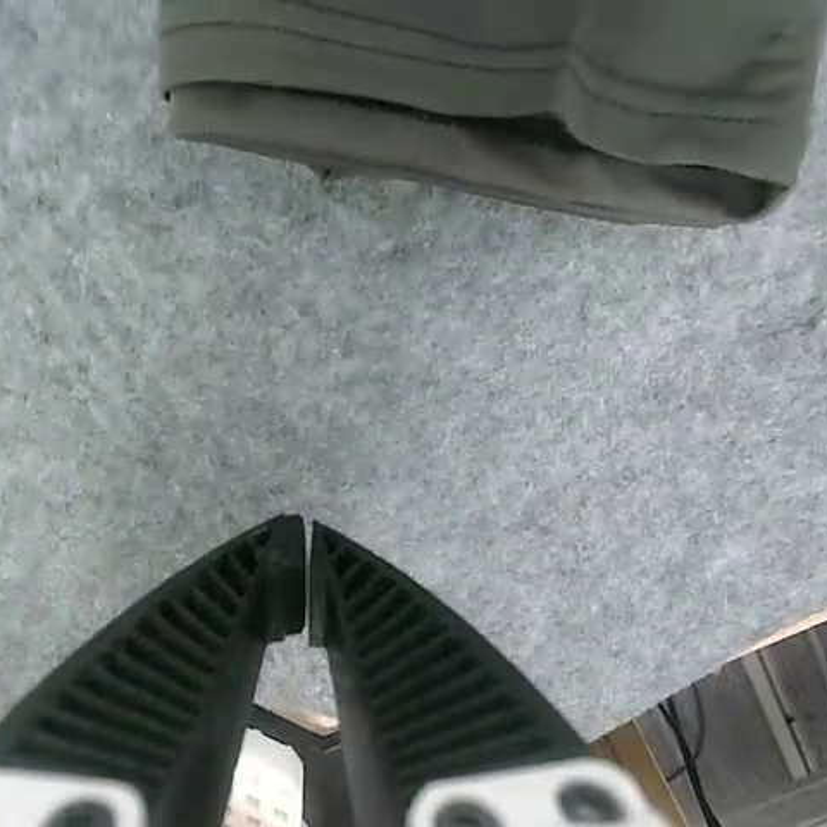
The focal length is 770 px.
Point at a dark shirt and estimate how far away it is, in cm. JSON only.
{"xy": [481, 69], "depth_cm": 16.5}
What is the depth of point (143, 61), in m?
0.20
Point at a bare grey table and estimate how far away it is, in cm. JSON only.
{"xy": [50, 347], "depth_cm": 22.5}
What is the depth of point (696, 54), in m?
0.17
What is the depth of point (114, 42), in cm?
20.0
